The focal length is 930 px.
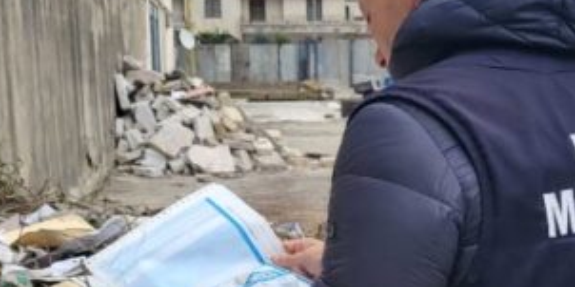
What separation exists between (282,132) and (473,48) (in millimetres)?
18017

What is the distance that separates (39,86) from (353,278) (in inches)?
266

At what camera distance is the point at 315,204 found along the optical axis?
981 cm

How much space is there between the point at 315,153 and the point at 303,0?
38563 mm

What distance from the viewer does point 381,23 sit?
140cm

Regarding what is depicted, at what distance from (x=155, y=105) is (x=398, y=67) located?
1274 centimetres

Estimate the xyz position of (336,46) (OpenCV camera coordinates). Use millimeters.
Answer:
(2080, -4068, 39591)

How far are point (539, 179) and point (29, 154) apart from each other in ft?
20.5

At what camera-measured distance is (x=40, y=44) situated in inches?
304

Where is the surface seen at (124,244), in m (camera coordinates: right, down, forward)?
(-0.32, 0.20, 1.87)

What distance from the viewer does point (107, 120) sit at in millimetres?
12345

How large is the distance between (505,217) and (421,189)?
0.38 ft

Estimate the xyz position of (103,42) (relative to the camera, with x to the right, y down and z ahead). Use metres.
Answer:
(-2.38, -1.30, 12.49)

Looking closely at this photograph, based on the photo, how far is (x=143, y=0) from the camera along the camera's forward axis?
782 inches

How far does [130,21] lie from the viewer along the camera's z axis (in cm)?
1654

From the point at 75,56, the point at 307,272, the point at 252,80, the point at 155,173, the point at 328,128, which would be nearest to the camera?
the point at 307,272

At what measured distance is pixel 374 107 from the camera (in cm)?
113

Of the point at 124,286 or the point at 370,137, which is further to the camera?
the point at 124,286

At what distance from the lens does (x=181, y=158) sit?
41.4 feet

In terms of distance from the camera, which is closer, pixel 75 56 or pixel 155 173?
pixel 75 56

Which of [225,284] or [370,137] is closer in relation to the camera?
[370,137]

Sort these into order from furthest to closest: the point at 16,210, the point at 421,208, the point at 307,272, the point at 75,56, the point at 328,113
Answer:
the point at 328,113, the point at 75,56, the point at 16,210, the point at 307,272, the point at 421,208

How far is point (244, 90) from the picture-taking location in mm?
31802
